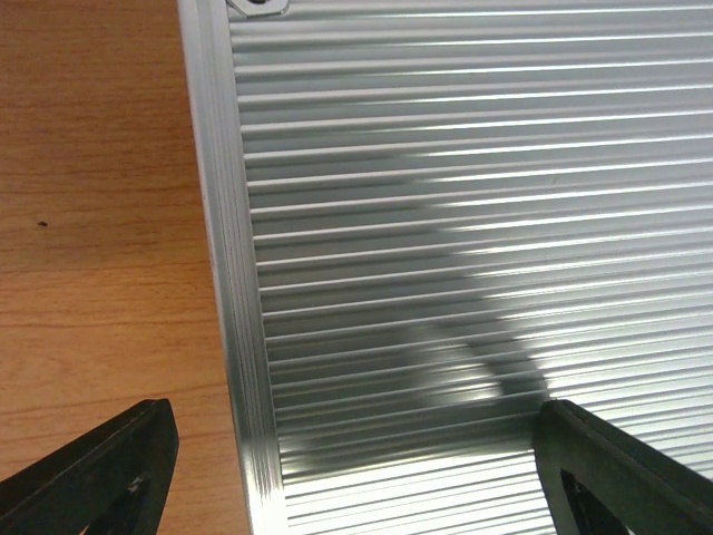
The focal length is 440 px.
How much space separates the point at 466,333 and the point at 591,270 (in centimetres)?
3.1

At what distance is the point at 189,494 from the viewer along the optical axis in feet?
0.50

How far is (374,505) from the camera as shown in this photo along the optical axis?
101 millimetres

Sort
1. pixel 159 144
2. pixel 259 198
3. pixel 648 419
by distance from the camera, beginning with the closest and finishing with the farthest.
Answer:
pixel 259 198
pixel 648 419
pixel 159 144

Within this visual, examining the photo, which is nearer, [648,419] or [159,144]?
[648,419]

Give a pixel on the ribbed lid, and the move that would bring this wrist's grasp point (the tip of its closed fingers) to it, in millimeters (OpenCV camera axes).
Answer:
(468,201), offset (22, -48, -8)

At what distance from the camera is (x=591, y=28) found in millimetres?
83

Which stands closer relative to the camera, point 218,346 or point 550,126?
point 550,126

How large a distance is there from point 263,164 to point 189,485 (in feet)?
0.41

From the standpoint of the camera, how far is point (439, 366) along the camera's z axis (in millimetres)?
94

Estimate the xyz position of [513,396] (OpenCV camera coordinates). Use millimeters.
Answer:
(36, 28, 98)

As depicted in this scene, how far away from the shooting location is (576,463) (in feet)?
0.26

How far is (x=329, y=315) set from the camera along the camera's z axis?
0.289 feet

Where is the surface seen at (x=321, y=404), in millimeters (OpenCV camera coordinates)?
(-7, 28, 92)

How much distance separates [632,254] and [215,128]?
0.295 ft

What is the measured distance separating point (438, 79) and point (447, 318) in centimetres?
4.7

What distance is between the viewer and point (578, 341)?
9.7cm

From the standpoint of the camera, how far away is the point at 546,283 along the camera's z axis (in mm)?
93
